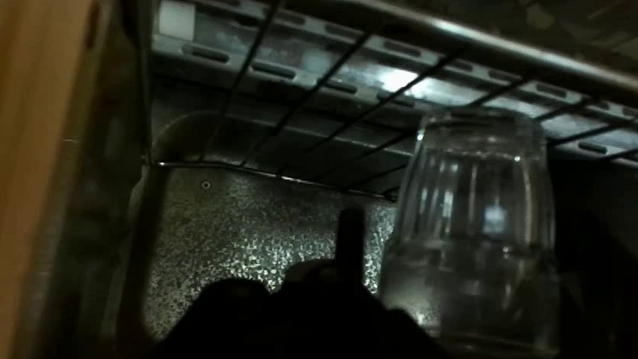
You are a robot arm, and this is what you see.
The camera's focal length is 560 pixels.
| point (97, 60) vs point (382, 117) closest | point (97, 60) |
| point (150, 205) vs point (68, 47) closest | point (68, 47) |
| point (508, 87) vs point (535, 338) closest | point (535, 338) |
| lens-to-point (363, 87) distance | 8 in |
| range point (150, 205) to point (363, 87) | 6 in |
